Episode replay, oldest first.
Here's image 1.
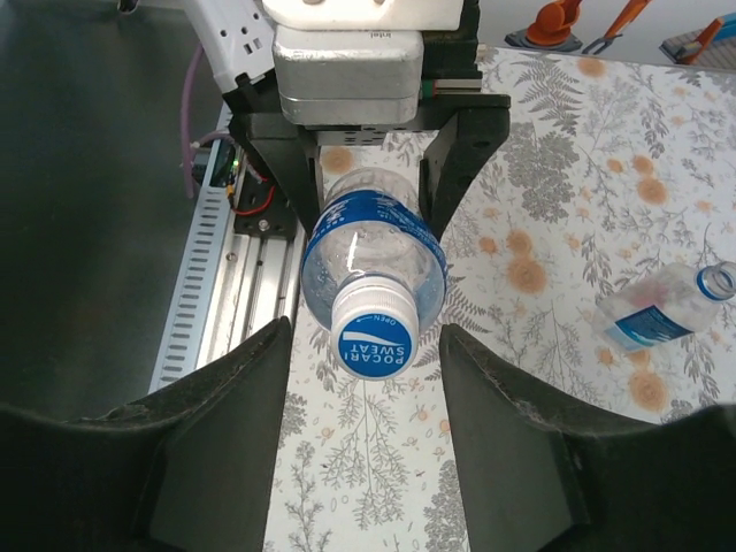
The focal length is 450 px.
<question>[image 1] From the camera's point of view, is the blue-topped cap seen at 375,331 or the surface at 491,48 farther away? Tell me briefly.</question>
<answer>The surface at 491,48 lies farther out.</answer>
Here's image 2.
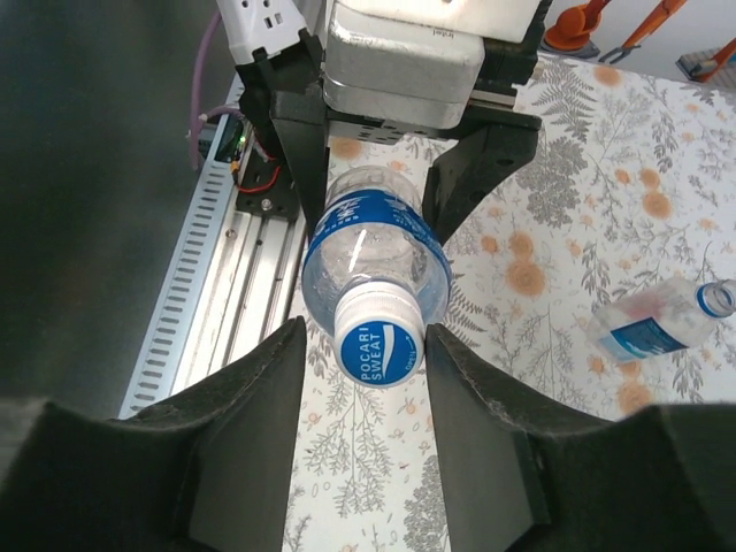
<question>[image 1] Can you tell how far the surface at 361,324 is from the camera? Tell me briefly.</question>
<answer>Close to 14.6 cm.</answer>
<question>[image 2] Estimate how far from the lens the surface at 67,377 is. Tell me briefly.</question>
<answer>42.5 cm from the camera.</answer>
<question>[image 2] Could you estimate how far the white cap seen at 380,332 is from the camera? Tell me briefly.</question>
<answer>It's roughly 14.1 cm from the lens.</answer>
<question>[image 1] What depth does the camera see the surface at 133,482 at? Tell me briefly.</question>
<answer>Depth: 5.4 cm.</answer>
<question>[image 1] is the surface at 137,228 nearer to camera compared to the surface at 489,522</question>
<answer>No.</answer>
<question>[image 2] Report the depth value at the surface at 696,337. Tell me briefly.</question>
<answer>Around 37.8 cm.</answer>
